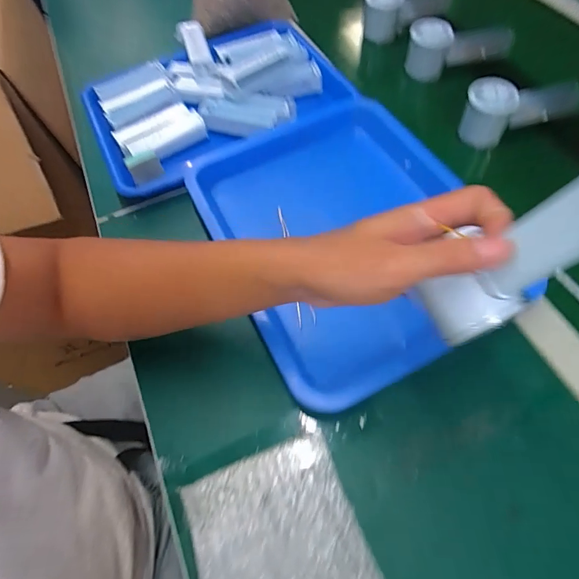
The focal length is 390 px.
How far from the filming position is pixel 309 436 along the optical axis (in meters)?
0.334

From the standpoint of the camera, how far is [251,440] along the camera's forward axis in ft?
1.113

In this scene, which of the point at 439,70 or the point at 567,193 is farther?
the point at 439,70

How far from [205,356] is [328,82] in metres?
0.414

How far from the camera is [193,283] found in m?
0.290

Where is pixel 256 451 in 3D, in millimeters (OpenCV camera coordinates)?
(-28, 137, 334)

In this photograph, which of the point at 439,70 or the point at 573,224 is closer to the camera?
the point at 573,224

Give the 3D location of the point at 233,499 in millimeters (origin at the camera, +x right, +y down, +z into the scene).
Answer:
(-45, 168, 317)

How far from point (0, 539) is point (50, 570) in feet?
0.146

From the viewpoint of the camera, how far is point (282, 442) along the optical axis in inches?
13.17

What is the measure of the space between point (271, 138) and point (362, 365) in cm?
29.9

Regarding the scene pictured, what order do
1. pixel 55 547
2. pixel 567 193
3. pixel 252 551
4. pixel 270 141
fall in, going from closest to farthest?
pixel 567 193 → pixel 55 547 → pixel 252 551 → pixel 270 141

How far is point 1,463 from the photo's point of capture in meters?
0.250

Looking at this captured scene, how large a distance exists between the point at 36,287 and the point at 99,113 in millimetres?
353

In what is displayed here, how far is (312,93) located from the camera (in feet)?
1.807

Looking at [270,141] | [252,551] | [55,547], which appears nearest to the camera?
[55,547]

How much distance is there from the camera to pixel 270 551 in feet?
0.965

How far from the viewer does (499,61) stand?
1.915 ft

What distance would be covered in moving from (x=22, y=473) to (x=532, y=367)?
40.2 cm

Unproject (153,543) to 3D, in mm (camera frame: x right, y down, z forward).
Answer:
(-146, 273, 425)

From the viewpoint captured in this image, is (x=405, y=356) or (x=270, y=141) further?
(x=270, y=141)

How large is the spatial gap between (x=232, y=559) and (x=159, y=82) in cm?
57.9

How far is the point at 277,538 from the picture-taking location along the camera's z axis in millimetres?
298
